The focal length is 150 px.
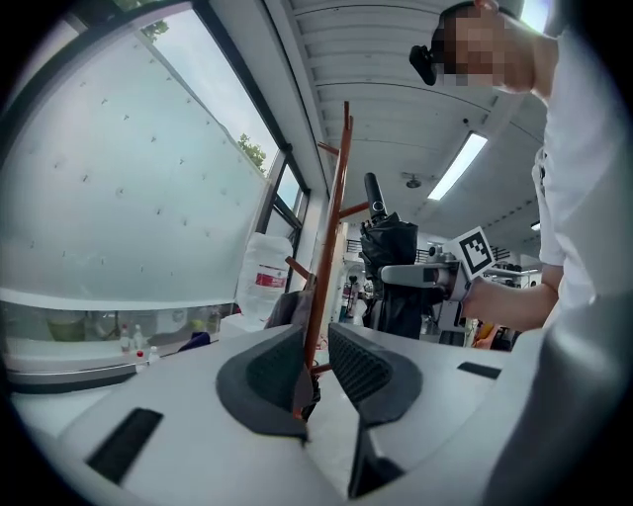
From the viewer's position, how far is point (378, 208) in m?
0.26

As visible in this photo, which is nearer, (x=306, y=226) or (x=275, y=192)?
(x=275, y=192)

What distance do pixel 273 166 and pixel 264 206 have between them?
1.652ft

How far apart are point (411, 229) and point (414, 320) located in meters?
0.14

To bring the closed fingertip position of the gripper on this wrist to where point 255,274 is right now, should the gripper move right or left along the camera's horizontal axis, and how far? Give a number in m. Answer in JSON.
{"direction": "left", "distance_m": 0.304}

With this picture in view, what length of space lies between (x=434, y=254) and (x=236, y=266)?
1.34 metres

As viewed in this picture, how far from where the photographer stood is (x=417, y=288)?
0.635 feet

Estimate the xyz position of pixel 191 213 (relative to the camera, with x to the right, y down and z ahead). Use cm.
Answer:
(-76.5, -24.0, 74.4)

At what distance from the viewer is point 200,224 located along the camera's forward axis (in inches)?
32.31

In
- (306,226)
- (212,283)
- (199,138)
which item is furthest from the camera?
(306,226)

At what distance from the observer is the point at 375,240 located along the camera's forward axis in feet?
0.75

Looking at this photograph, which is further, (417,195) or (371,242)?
(417,195)

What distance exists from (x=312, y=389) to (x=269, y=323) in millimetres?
165

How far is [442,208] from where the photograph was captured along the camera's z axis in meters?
2.43

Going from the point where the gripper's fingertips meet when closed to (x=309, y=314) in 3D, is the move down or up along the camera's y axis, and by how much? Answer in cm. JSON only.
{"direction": "down", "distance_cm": 7.2}

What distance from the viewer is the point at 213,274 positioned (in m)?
0.97

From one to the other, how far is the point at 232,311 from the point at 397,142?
2658 millimetres

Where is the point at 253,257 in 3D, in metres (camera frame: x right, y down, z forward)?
(-0.312, 0.022, 0.710)

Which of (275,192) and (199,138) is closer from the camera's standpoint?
(199,138)

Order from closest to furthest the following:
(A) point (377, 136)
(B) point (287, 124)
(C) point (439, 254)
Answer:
(C) point (439, 254)
(B) point (287, 124)
(A) point (377, 136)

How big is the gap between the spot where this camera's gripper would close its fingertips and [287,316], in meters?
0.20

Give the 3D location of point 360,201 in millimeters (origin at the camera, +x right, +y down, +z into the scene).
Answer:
(944, -1120, 3047)

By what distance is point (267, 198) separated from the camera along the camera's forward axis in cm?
139.7

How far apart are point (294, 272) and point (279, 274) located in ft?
4.80

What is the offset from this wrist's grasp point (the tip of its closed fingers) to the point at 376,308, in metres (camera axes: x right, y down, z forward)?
(0.080, 0.029, 0.094)

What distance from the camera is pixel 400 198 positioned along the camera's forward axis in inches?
101.98

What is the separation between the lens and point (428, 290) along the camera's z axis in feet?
0.66
